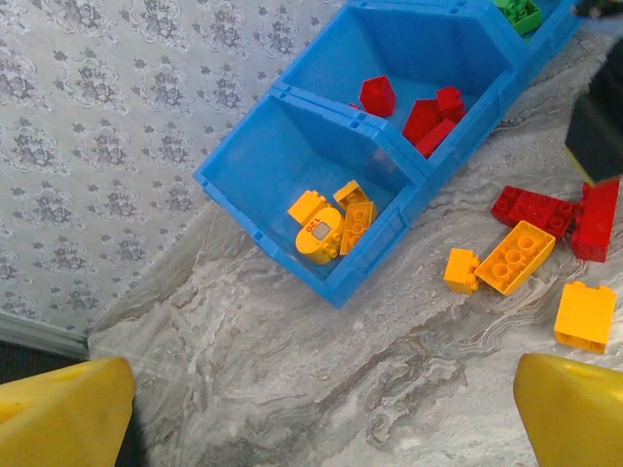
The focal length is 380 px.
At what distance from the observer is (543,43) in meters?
0.376

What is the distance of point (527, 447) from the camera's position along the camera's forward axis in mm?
277

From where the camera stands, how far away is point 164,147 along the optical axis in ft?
1.855

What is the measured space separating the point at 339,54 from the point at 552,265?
36.2 centimetres

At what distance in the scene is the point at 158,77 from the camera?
0.512 m

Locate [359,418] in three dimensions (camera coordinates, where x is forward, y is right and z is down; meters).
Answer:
(0.347, 0.040, 0.169)

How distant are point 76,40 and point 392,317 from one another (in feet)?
1.581

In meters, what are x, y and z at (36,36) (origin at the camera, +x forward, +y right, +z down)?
(0.428, -0.317, -0.224)

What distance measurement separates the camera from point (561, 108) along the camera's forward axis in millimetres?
392

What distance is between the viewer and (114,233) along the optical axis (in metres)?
0.596

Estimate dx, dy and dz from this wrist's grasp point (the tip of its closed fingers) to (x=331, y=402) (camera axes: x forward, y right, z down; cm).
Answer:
(27.6, 1.3, 12.8)

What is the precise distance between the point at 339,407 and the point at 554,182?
0.295m

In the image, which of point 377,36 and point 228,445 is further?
point 377,36

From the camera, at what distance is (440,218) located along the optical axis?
0.403 metres

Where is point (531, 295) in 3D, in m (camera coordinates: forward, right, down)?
(0.324, 0.183, 0.052)

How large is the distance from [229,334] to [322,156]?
0.267 metres

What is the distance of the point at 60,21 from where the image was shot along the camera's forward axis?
432mm

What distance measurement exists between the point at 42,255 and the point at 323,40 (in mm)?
503

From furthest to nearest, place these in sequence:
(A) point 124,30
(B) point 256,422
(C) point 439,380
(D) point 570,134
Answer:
(A) point 124,30, (B) point 256,422, (C) point 439,380, (D) point 570,134

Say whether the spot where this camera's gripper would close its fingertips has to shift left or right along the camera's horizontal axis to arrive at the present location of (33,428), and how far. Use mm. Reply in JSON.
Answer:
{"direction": "left", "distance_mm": 49}

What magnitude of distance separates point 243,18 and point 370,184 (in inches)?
11.74

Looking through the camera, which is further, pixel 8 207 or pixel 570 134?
pixel 8 207

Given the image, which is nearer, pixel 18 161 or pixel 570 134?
pixel 570 134

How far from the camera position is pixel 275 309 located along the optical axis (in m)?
0.457

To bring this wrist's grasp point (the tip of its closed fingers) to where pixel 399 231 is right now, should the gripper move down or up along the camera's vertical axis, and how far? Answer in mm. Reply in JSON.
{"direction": "up", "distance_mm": 38}

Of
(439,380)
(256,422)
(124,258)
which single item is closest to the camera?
(439,380)

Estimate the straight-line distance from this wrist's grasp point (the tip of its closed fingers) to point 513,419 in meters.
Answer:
0.265
